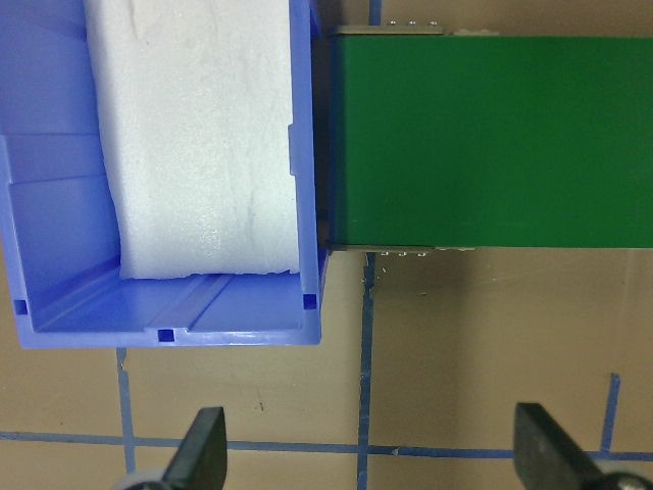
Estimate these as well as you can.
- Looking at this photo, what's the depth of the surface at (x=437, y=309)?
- About 44.4 cm
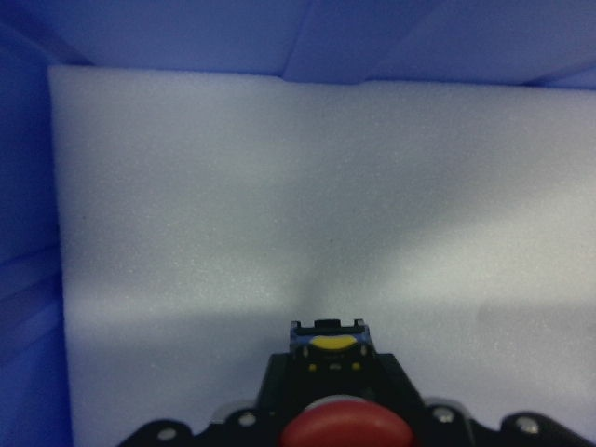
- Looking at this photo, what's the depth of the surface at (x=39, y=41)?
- About 14.2 cm
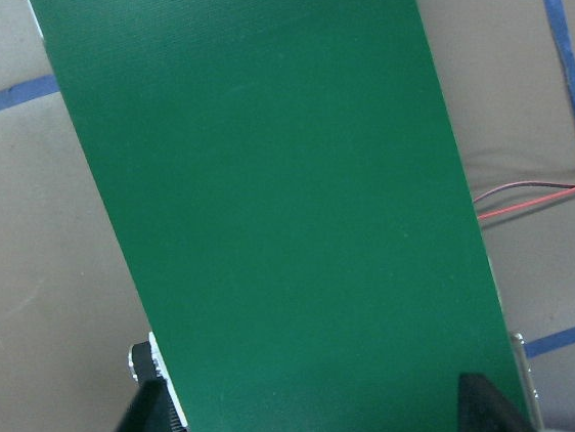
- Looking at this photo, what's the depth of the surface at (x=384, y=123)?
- About 20.0 cm
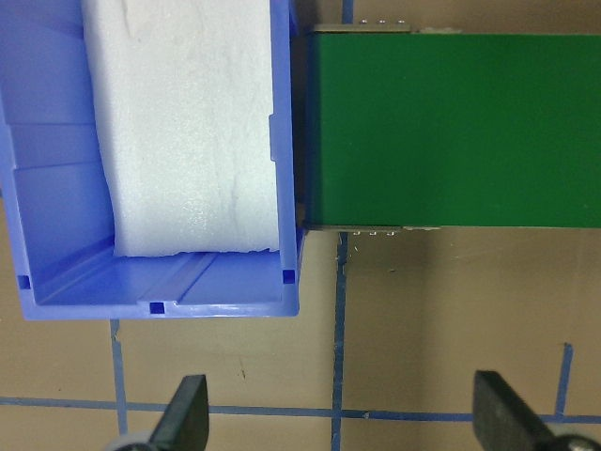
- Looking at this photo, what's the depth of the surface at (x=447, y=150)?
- About 34.8 cm
